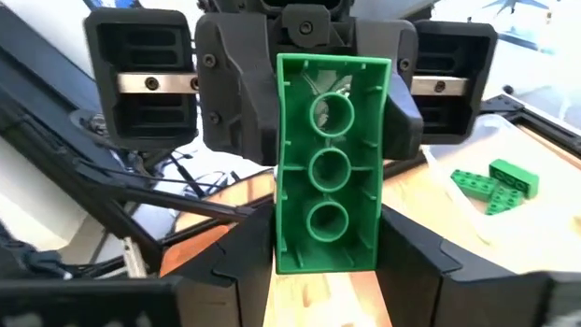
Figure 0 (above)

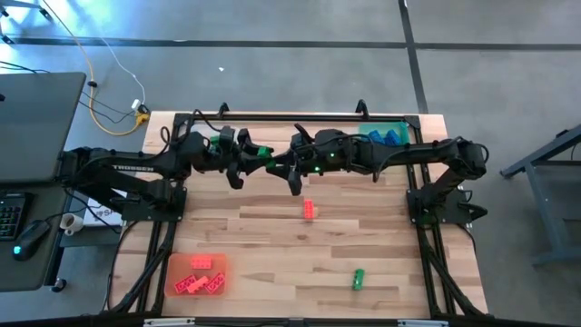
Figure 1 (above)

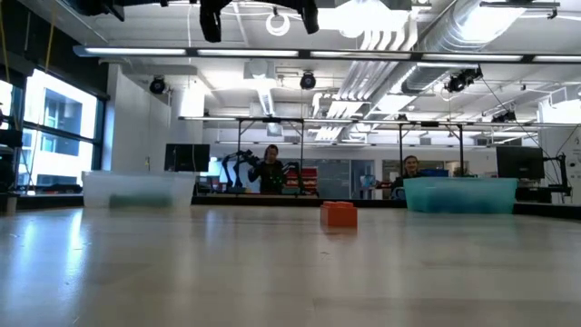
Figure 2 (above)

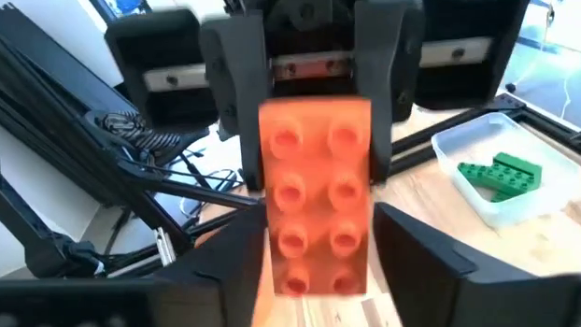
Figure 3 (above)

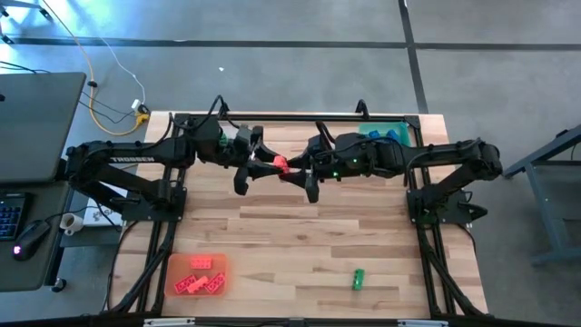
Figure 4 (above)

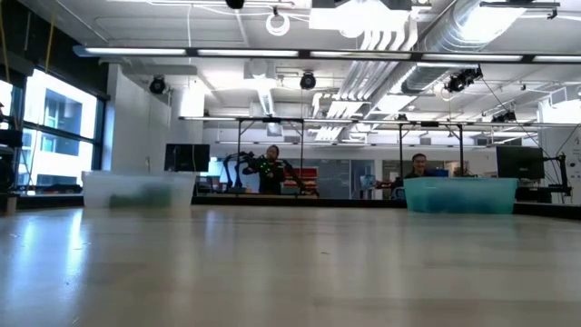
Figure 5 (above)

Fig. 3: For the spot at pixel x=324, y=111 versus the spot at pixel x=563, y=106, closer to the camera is the spot at pixel x=324, y=111.
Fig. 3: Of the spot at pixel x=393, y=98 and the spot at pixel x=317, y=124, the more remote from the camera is the spot at pixel x=393, y=98.
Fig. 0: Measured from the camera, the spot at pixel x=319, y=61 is 0.089 meters away.
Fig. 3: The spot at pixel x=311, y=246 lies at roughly 0.102 meters from the camera.
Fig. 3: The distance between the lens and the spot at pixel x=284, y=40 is 0.146 meters.
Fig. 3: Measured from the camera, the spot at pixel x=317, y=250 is 0.102 meters away.
